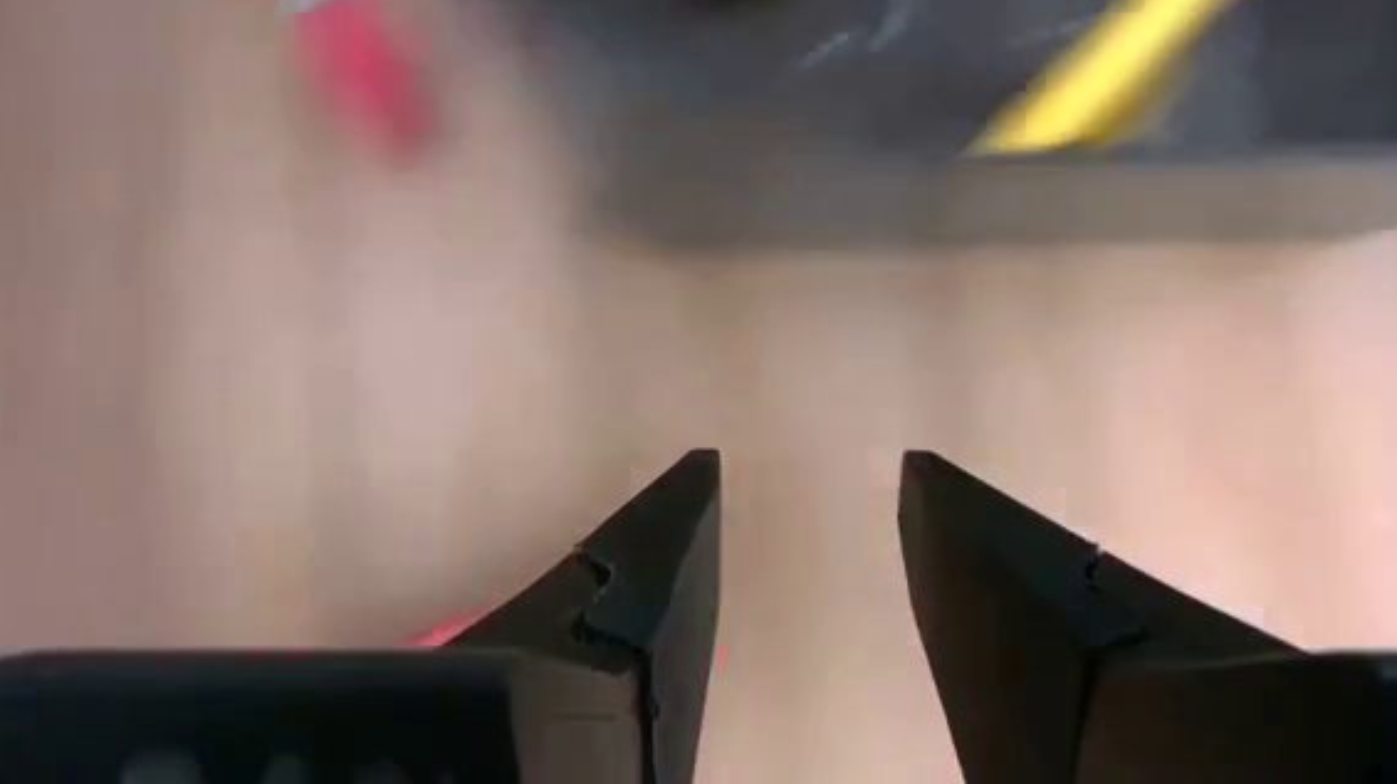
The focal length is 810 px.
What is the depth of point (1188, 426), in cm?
15.0
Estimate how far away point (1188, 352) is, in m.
0.152
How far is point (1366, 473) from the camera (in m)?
0.155
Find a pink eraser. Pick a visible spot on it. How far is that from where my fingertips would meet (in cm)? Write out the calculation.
Where the fingertips would meet: at (817, 481), depth ≈ 10.9 cm
Pink eraser: at (362, 68), depth ≈ 13.2 cm
Forward = object depth − fingertip depth = 13.2 − 10.9 = 2.3 cm
Right of the fingertips ≈ -7.3 cm
Down from the fingertips ≈ -6.4 cm
Straight-line distance = √(forward² + right² + down²) = √(2.3² + (-7.3)² + (-6.4)²) = 10.0 cm
